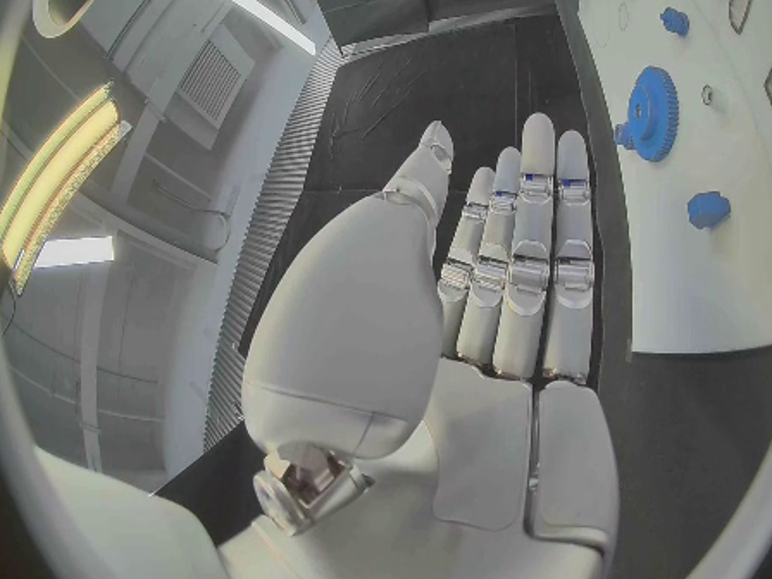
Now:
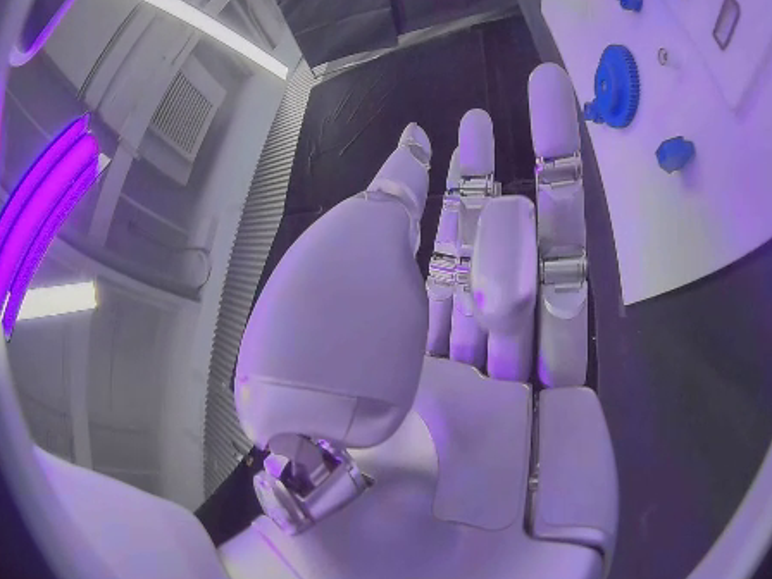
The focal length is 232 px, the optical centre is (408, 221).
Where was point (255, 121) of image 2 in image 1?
[282, 94]
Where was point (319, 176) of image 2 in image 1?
[341, 156]
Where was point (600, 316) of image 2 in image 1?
[606, 353]
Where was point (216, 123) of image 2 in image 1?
[242, 93]
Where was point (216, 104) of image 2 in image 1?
[244, 74]
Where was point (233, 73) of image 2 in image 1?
[262, 45]
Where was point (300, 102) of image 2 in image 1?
[327, 79]
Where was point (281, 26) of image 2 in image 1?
[312, 2]
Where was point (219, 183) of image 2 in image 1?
[242, 152]
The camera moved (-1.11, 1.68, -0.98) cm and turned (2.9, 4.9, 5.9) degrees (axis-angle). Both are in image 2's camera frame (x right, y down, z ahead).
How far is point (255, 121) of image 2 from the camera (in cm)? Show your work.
Match in image 1: (282, 94)
Lens distortion: too large to triangulate
Depth ≈ 176.1 cm
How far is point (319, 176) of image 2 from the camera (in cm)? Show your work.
Match in image 1: (341, 156)
Lens distortion: too large to triangulate
Depth ≈ 112.0 cm
